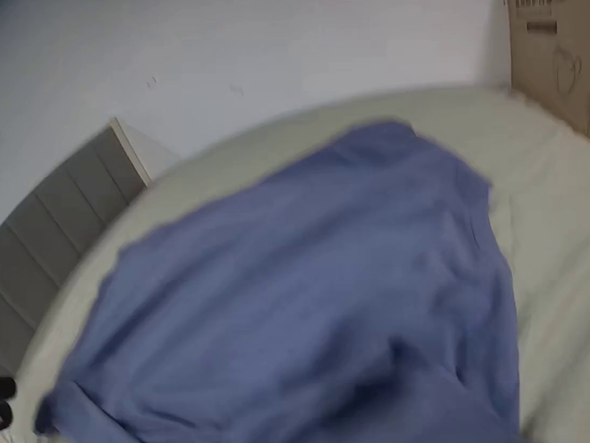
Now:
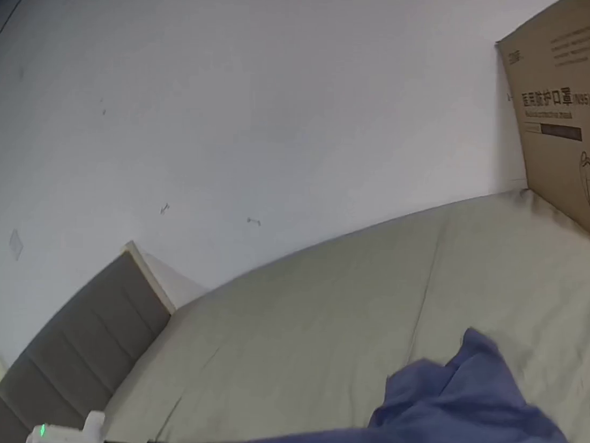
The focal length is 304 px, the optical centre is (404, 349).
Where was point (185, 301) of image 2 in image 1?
[161, 173]
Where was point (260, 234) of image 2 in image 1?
[241, 102]
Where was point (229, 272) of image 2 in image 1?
[207, 140]
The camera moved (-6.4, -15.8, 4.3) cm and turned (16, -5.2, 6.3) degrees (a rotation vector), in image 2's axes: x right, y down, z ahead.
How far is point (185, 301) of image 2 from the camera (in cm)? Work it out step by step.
Same point in image 1: (161, 173)
Lens distortion: too large to triangulate
Estimated depth ≈ 110.5 cm
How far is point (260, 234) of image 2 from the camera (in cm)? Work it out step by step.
Same point in image 1: (241, 102)
Lens distortion: too large to triangulate
Estimated depth ≈ 95.4 cm
